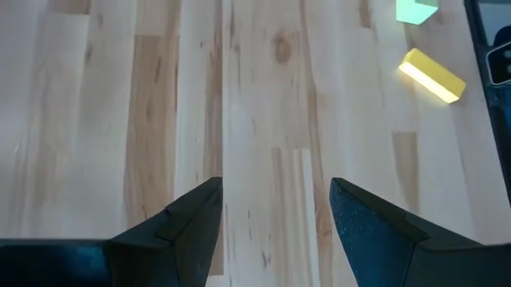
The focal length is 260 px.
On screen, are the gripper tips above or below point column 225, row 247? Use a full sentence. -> In the image, the gripper tips are above point column 225, row 247.
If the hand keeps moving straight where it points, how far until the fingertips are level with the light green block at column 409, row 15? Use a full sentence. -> The remaining forward travel before the fingers are even with the light green block at column 409, row 15 is 24.8 centimetres.
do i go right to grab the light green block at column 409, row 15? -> yes
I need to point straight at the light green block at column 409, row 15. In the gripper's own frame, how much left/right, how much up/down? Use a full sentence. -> To center the light green block at column 409, row 15 on the tool axis, the gripper moves 17.2 centimetres right and 9.8 centimetres up.
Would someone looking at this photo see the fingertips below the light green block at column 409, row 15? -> Yes.
